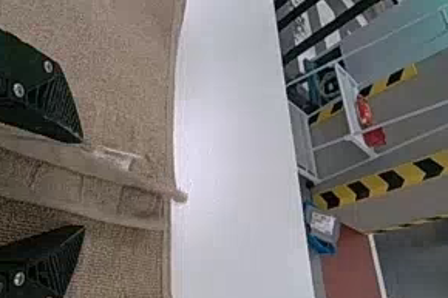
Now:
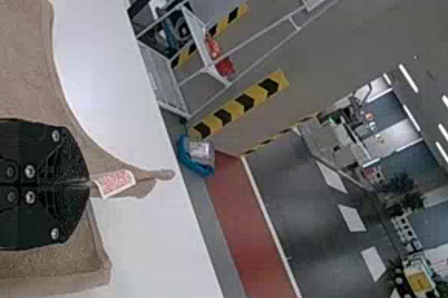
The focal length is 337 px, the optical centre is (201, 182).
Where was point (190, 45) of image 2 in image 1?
[335, 103]
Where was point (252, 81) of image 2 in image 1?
[407, 157]
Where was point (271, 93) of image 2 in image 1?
[429, 176]
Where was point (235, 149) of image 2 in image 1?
[365, 226]
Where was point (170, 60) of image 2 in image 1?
[308, 116]
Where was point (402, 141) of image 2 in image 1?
out of view
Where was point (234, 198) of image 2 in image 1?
[351, 284]
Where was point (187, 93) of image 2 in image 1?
[321, 157]
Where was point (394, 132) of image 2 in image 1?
out of view
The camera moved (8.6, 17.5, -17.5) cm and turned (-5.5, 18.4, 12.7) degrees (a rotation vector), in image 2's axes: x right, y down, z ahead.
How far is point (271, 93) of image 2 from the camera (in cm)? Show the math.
In image 1: (429, 176)
Lens distortion: small
Corrected for the turn = (429, 176) rotated by (5.5, -18.4, -12.7) degrees = (289, 114)
Shift in y = 114 - 93 = 21 px
Pixels from centre = 114 - 182 = -68 px
Depth = (focal length * move down - pixels from centre * move ahead) / shift = (337 * 17.5 - (-68) * (-17.5)) / 21 = (5897.5 - 1190) / 21 = 4707.5 / 21 = 224.2 cm
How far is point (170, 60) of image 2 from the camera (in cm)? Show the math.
In image 1: (308, 116)
Lens distortion: small
Corrected for the turn = (308, 116) rotated by (5.5, -18.4, -12.7) degrees = (178, 75)
Shift in y = 75 - 60 = 15 px
Pixels from centre = 75 - 182 = -107 px
Depth = (focal length * move down - pixels from centre * move ahead) / shift = (337 * 17.5 - (-107) * (-17.5)) / 15 = (5897.5 - 1872.5) / 15 = 4025 / 15 = 268.3 cm
